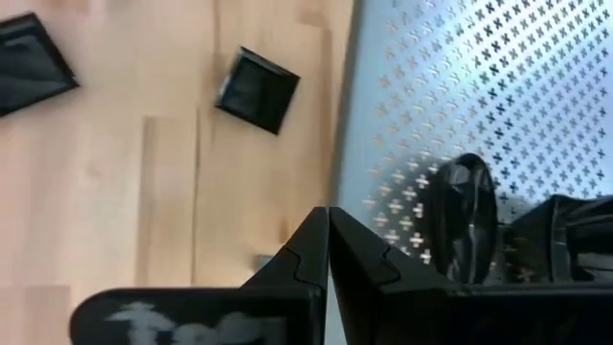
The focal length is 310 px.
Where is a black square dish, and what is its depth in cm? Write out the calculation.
Pixel: (259, 87)
Edges: (228, 76), (288, 104)
Size in the image = √((288 - 228)² + (104 - 76)²) = 66 px
Actual size ≈ 6.1 cm
Distance = focal length × actual size / size in the image = 310 × 6.1 / 66 = 28.7 cm
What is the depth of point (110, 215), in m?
0.265
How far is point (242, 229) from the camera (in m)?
0.306
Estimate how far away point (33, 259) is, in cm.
24.7
